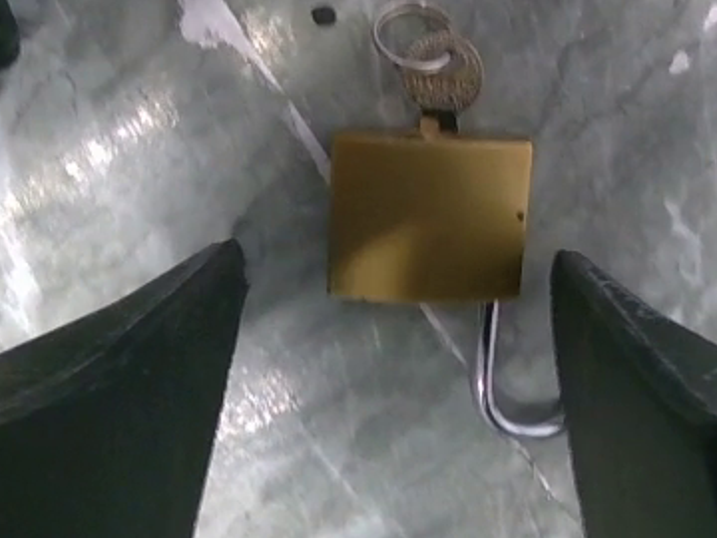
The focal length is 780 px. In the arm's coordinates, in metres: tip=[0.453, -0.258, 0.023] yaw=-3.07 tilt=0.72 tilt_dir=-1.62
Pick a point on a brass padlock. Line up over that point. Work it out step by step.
Brass padlock: at (427, 226)
Spot straight below the gripper: (396, 265)
Error right in the picture ≈ 0.006 m
Error up in the picture ≈ 0.009 m
Picture right, in the arm's axes = (cos(yaw), sin(yaw)) = (cos(-3.07), sin(-3.07)) = (-0.997, -0.072)
Picture up, in the arm's axes = (-sin(yaw), cos(yaw)) = (0.072, -0.997)
Move = error right × picture right + error up × picture up = 0.006 × (-0.997, -0.072) + 0.009 × (0.072, -0.997) = (-0.005, -0.009) m
Target = tip + move = (0.453, -0.258) + (-0.005, -0.009) = (0.448, -0.267) m
Length of the move = √((-0.005)² + (-0.009)²) = 0.010 m
Lined up before the move (within 0.02 m)? 0.010 < 0.02, so yes
